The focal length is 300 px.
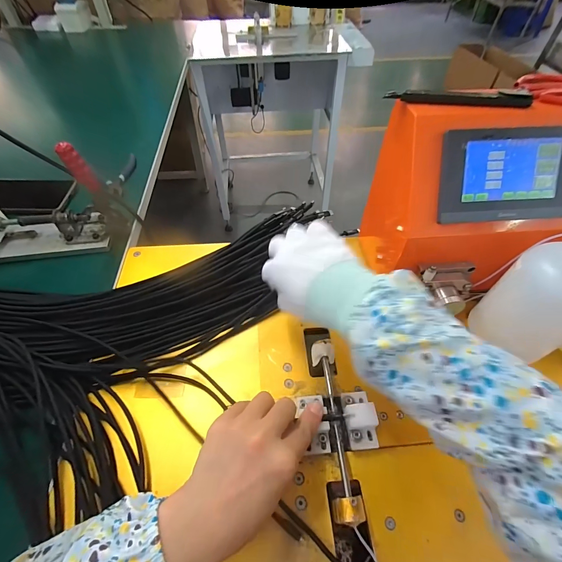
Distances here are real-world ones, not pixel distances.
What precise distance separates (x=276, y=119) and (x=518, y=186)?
2.196 metres

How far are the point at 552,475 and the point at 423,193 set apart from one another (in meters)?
0.231

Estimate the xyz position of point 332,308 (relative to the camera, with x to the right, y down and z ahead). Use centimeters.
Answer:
(4.0, 2.1, 23.3)

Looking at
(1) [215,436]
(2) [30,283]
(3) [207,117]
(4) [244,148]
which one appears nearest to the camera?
(1) [215,436]

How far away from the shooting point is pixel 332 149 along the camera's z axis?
1.243m

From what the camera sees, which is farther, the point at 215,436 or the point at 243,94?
the point at 243,94

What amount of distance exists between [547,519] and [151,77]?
64.74 inches

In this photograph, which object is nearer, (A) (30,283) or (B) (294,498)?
(B) (294,498)

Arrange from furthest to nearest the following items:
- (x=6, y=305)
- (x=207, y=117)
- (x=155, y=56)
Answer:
(x=155, y=56) → (x=207, y=117) → (x=6, y=305)

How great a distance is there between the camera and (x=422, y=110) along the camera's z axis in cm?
27.5

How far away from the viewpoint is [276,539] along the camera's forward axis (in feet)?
0.795

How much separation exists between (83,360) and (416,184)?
0.392 m

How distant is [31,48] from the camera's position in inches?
45.35

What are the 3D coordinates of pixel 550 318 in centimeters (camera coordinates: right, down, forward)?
(24.5, 3.4, 27.5)

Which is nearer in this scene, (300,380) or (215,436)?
(215,436)

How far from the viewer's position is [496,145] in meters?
0.282

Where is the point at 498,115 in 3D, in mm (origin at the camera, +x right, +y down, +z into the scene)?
(203, -154, 282)

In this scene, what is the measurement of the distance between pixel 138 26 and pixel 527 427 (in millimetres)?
1605

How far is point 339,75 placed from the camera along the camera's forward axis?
3.433ft

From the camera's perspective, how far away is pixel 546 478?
160 millimetres

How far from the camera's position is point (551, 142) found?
289 millimetres

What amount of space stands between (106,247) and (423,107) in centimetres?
42.8

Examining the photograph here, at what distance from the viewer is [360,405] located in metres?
0.283
